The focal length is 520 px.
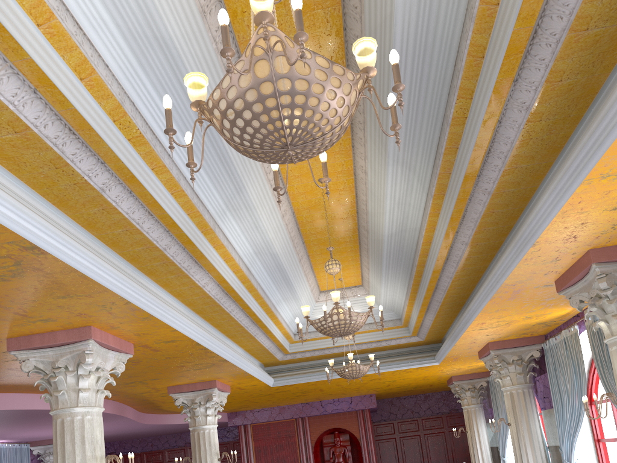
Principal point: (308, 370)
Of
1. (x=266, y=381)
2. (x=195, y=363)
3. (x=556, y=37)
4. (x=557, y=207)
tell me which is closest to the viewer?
(x=556, y=37)

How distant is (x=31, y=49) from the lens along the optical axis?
2.93 meters

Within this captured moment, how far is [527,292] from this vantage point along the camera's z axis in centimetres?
668

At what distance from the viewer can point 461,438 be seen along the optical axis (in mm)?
18485

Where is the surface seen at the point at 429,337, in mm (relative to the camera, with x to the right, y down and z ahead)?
(2734, -743, 11621)

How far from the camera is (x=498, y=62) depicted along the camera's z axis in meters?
3.43

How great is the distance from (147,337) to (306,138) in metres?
4.86

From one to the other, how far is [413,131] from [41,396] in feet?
16.4

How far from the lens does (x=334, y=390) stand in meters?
14.7

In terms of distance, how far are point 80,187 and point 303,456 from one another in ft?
45.4

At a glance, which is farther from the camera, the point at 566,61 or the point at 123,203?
the point at 123,203

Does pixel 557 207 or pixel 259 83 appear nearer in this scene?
pixel 259 83

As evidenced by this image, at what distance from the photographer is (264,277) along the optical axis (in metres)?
8.22

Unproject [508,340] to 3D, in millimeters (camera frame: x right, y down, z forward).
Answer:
(3863, -578, 9949)

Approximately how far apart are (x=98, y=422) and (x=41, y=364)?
3.10 feet

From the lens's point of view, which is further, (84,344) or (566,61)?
(84,344)

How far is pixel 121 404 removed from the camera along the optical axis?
1218cm

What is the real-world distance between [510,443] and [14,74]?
1378cm

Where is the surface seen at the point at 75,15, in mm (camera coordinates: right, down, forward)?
(-1417, -2159, 3140)

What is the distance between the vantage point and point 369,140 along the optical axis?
5.44 m

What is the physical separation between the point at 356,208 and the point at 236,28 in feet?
11.7

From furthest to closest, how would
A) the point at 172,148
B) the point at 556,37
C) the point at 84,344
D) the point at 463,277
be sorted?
1. the point at 463,277
2. the point at 84,344
3. the point at 556,37
4. the point at 172,148

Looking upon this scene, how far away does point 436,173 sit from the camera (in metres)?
5.18
